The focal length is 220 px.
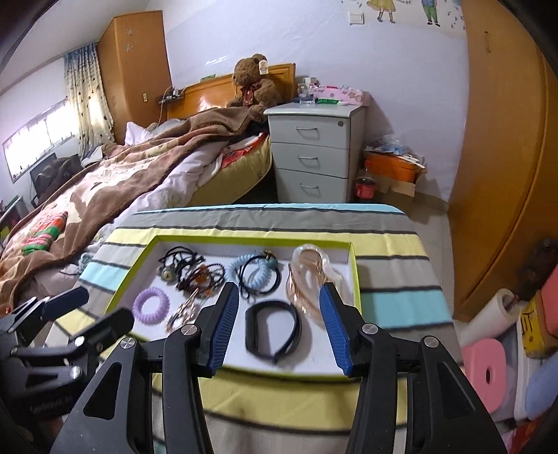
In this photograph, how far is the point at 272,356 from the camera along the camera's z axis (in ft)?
0.546

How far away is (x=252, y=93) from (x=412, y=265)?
1.146 m

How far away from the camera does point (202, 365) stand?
6.2 centimetres

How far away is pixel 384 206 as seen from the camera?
1.130 ft

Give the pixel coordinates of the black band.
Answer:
(272, 332)

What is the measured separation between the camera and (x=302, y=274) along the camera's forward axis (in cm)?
21.1

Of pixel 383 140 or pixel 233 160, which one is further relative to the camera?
pixel 383 140

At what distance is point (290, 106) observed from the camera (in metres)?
0.933

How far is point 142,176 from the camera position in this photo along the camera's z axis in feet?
2.602

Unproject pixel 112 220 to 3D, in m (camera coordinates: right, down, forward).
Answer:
(-0.513, -0.042, 0.522)

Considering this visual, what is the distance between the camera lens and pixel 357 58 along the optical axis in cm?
86.3

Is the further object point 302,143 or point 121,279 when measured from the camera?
point 302,143

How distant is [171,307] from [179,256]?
7.4 centimetres

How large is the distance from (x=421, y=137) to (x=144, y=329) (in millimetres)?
1415

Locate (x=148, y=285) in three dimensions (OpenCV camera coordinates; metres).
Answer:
(-0.180, 0.070, 0.254)

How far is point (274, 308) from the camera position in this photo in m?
0.219

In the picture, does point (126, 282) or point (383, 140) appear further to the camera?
point (383, 140)

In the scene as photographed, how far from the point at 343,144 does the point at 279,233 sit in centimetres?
68.5
